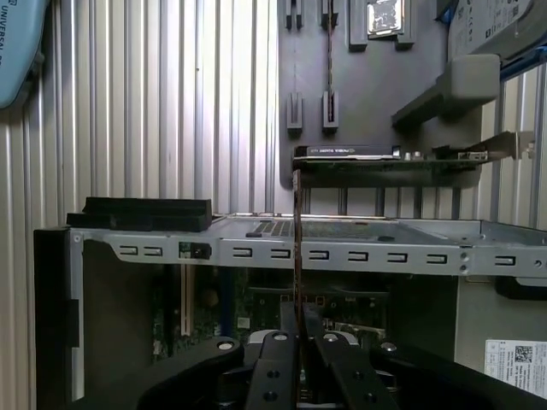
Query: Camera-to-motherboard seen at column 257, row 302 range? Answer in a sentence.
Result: The camera sees the motherboard seen at column 257, row 302 at a depth of 358 millimeters.
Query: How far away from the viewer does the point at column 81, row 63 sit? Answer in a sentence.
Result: The point at column 81, row 63 appears at a camera distance of 368 millimeters.
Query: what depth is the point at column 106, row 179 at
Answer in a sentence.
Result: The z-distance from the camera to the point at column 106, row 179 is 372 millimeters.
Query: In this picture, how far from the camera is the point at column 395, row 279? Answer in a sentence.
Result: Along the camera's viewing axis, the point at column 395, row 279 is 332 millimeters out.
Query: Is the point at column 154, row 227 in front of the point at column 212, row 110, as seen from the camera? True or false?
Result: True
